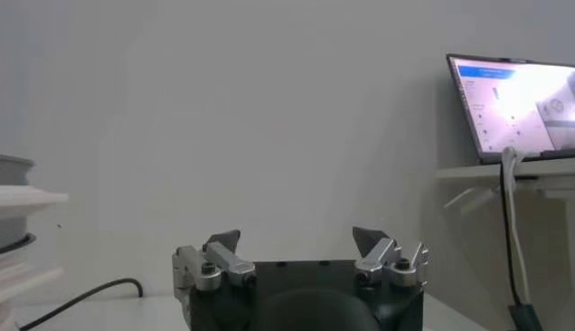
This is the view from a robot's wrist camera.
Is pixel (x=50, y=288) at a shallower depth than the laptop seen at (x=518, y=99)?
yep
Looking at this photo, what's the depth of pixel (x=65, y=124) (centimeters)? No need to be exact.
52 cm
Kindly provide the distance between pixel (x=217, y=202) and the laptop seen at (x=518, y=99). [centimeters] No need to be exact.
64 cm
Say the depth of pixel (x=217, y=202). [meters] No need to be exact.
0.56 m
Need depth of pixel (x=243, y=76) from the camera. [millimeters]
580 mm
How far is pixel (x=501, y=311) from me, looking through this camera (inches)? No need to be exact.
24 in
